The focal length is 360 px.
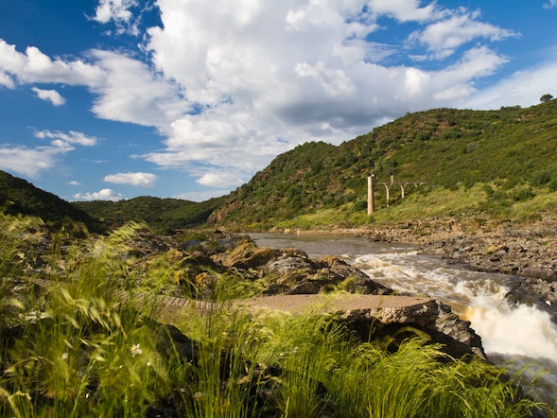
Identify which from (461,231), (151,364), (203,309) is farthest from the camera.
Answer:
(461,231)

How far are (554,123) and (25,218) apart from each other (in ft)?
206

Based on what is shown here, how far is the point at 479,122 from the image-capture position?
69390 millimetres

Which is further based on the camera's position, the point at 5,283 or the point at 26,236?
the point at 26,236

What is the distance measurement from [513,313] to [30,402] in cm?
1127

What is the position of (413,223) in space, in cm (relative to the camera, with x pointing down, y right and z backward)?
(145, 1330, -3611)

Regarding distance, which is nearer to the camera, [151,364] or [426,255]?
[151,364]

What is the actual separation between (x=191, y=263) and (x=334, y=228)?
124ft

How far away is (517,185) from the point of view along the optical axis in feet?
113

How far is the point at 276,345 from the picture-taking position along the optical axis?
10.0 ft

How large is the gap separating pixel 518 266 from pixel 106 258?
1670cm

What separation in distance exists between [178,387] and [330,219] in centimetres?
4981

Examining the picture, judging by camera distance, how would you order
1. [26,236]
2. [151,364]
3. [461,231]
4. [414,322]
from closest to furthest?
[151,364], [26,236], [414,322], [461,231]

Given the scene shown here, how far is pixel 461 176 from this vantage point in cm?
4397

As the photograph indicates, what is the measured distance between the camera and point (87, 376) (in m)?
1.99

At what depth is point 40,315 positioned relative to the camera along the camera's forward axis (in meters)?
2.44

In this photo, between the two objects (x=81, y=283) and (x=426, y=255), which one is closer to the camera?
(x=81, y=283)

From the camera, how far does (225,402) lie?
2224 millimetres

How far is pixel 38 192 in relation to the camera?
32.5 m

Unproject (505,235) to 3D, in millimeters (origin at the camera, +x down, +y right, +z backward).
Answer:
(1624, 14125, -22954)

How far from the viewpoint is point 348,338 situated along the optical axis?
18.3 ft

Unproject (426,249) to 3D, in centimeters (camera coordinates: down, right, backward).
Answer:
(255, 938, -2320)

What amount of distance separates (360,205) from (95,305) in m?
51.0
